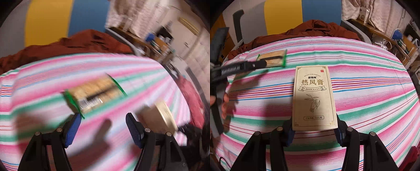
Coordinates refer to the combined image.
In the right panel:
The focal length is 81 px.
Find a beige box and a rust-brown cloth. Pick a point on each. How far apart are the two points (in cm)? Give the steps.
Beige box: pixel (313, 97), depth ~ 9.6 cm
Rust-brown cloth: pixel (315, 29), depth ~ 36.0 cm
Offset across the image ~ 36.6 cm
Depth offset = 36.0 - 9.6 = 26.4 cm
Straight-line distance = sqrt(offset across the image**2 + depth offset**2) = sqrt(36.6**2 + 26.4**2) = 45.1 cm
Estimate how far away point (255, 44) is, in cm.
25.9
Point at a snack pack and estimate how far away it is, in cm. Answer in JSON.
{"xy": [275, 62], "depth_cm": 18.0}
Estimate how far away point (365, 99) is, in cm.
14.9
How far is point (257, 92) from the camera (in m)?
0.156
